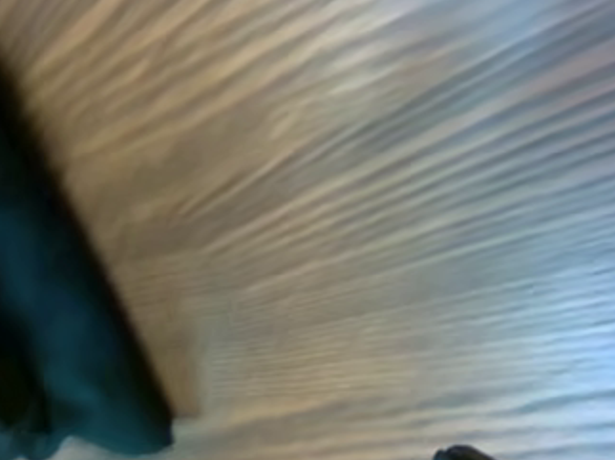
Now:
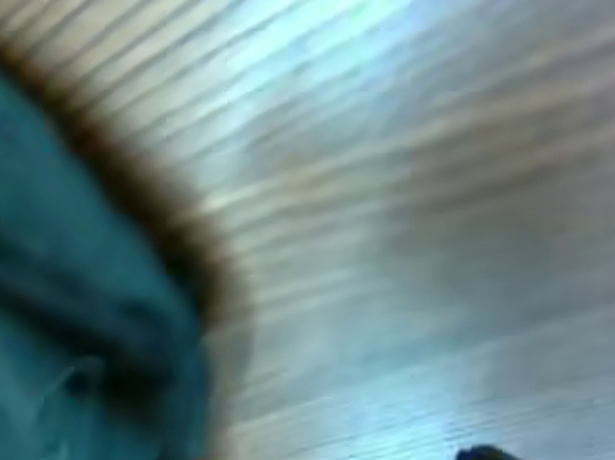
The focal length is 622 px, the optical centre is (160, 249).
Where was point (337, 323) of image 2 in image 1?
[287, 126]
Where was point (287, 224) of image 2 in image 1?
[213, 5]
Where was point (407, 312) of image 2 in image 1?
[363, 100]
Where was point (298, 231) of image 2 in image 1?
[226, 12]
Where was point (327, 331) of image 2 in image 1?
[278, 137]
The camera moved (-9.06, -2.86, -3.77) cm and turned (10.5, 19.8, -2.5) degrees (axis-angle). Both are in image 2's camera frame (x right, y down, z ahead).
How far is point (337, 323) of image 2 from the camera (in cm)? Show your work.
Match in image 1: (287, 126)
Lens distortion: small
Without the rotation = (287, 126) rotated by (-10.5, -19.8, 2.5) degrees = (71, 244)
Shift in x = 71 - 337 = -266 px
Pixels from centre = 71 - 160 = -89 px
Depth = (focal length * move right - pixels from centre * move ahead) / shift = (622 * (-9.06) - (-89) * (-3.77)) / (-266) = (-5635.32 - 335.53) / (-266) = -5970.85 / (-266) = 22.4 cm
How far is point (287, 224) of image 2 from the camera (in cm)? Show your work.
Match in image 1: (213, 5)
Lens distortion: small
Without the rotation = (213, 5) rotated by (-10.5, -19.8, 2.5) degrees = (5, 123)
Shift in x = 5 - 287 = -282 px
Pixels from centre = 5 - 160 = -155 px
Depth = (focal length * move right - pixels from centre * move ahead) / shift = (622 * (-9.06) - (-155) * (-3.77)) / (-282) = (-5635.32 - 584.35) / (-282) = -6219.67 / (-282) = 22.1 cm
